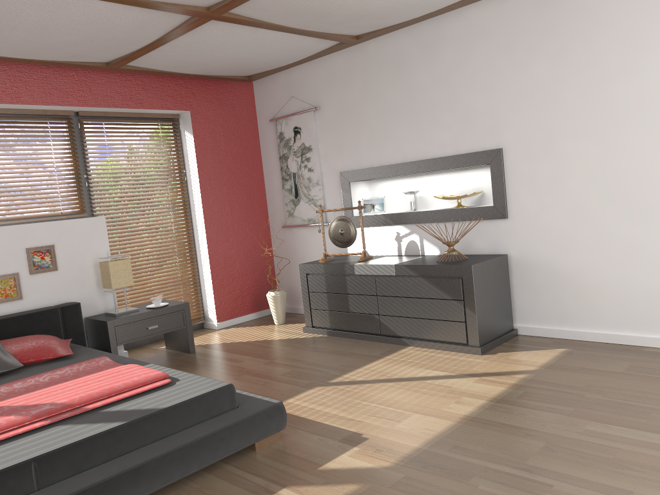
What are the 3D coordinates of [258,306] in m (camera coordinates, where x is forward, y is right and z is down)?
(5.92, -0.74, 0.61)

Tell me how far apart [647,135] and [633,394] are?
1580 millimetres

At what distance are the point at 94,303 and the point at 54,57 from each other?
1887mm

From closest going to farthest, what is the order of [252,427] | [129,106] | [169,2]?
1. [252,427]
2. [169,2]
3. [129,106]

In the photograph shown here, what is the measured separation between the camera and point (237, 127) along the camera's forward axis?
18.9 ft

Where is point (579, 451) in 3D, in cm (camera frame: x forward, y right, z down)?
(236, 103, 84)

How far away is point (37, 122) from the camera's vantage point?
4.58m

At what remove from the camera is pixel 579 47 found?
3665 millimetres

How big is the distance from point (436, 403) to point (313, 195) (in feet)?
9.44

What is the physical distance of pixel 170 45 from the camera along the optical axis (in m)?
4.12

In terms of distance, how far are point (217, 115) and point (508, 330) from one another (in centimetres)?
339

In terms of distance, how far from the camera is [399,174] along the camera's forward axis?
4763mm

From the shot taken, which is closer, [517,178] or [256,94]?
[517,178]

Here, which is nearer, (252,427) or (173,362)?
(252,427)

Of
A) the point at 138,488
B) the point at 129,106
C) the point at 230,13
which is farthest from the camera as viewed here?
the point at 129,106

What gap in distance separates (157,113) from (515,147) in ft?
10.6

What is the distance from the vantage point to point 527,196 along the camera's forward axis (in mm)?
4040

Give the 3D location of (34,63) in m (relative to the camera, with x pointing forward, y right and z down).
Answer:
(4.20, -2.17, -1.35)

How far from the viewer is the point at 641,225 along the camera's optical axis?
355cm

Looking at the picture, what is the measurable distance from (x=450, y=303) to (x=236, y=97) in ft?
10.4

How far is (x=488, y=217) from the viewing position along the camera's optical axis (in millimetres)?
4247

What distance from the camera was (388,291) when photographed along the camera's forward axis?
4313 mm

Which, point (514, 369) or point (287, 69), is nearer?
point (514, 369)
